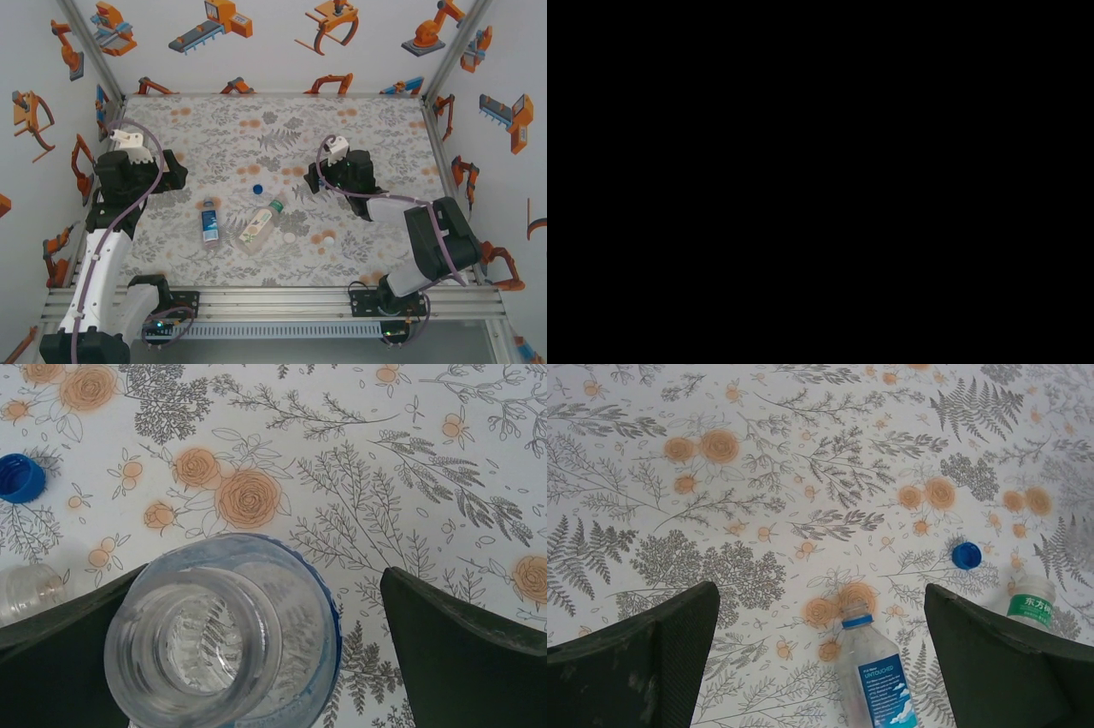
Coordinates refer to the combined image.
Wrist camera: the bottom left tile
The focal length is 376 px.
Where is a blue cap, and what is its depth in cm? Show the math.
Position in the image: (15, 478)
Edge pixels: (6, 501), (28, 457)
Apparent size = sqrt((28 - 6)^2 + (501 - 457)^2) = 49 px
Actual size: about 3.1 cm
Depth = focal length * actual size / apparent size = 376 * 3.1 / 49 = 23.8 cm
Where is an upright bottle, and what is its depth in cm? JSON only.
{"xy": [220, 652], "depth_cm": 9.2}
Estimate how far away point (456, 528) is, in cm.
22.3
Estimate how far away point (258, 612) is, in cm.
9.3
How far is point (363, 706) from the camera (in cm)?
19.7
